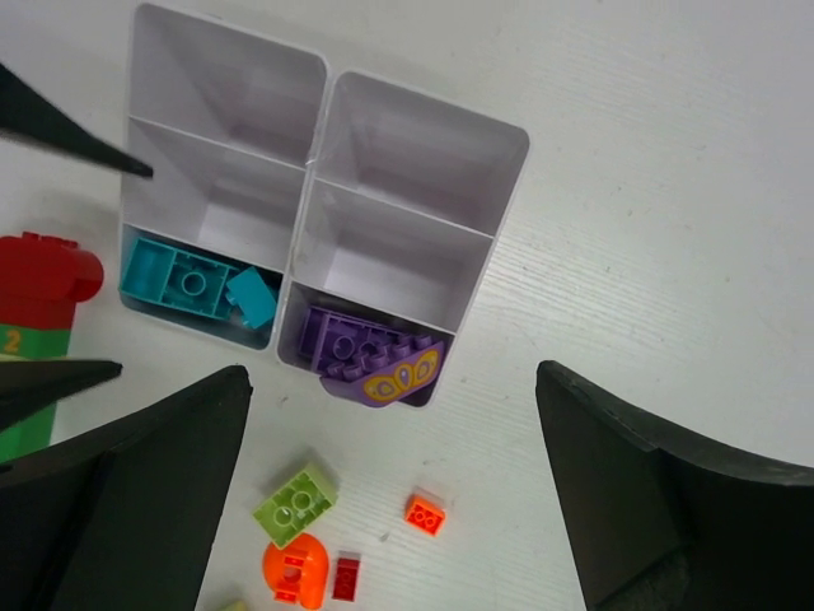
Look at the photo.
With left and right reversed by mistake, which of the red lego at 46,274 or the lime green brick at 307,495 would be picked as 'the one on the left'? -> the lime green brick
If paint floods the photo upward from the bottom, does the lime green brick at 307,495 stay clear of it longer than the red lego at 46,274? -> no
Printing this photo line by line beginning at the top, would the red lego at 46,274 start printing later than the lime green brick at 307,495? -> no
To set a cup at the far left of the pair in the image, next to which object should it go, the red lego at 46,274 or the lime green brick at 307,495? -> the red lego
